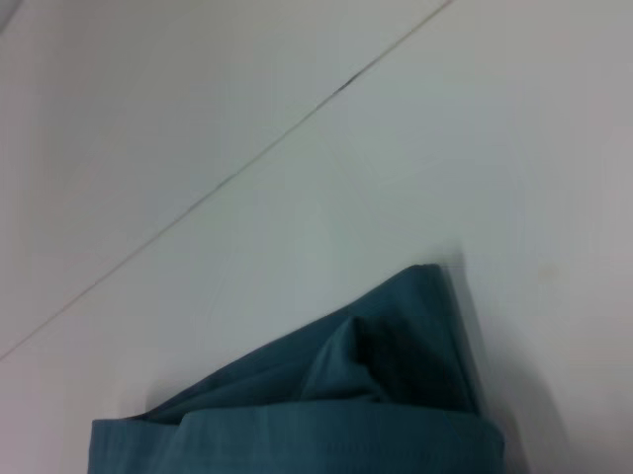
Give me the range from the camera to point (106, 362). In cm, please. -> approximately 43.6 centimeters
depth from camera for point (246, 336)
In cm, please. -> approximately 32.8 centimeters
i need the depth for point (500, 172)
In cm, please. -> approximately 24.3 centimeters
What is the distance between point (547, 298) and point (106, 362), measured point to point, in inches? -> approximately 13.0 inches
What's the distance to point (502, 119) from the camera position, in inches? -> approximately 9.8 inches
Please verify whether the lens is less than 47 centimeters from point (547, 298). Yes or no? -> yes
